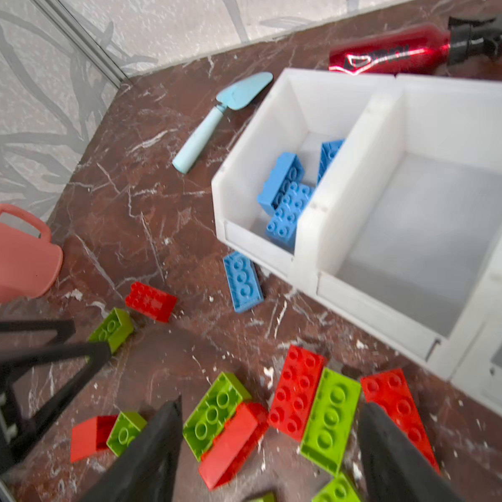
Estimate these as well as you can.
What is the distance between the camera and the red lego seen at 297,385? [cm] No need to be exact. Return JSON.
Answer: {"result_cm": 24}
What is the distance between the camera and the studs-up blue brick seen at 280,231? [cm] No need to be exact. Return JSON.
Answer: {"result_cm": 30}
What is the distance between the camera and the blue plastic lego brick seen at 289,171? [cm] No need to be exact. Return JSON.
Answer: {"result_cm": 31}
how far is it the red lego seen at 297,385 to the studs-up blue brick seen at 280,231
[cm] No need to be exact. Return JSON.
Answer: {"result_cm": 14}
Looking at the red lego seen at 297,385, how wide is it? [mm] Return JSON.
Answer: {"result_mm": 31}
